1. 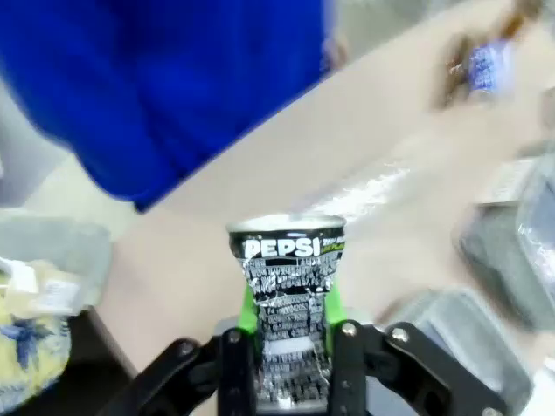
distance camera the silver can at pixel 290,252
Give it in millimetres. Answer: approximately 117 millimeters
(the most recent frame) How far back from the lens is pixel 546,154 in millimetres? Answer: approximately 329 millimeters
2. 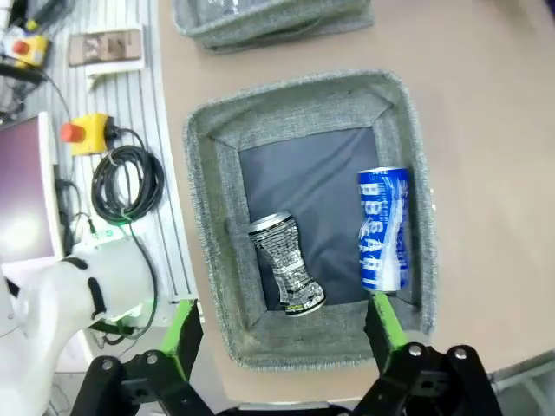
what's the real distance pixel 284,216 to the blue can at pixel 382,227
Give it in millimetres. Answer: approximately 101 millimeters
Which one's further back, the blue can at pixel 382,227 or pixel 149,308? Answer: pixel 149,308
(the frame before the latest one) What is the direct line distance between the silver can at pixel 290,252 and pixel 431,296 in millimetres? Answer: approximately 288 millimeters
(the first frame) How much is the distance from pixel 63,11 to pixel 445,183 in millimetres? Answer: approximately 485 millimeters
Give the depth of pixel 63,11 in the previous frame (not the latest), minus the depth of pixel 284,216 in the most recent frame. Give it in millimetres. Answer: -158 millimeters
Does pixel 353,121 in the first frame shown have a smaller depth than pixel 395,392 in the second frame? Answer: no
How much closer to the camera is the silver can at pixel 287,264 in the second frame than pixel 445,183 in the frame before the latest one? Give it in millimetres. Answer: 80 millimeters
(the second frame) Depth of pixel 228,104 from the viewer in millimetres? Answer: approximately 289 millimeters
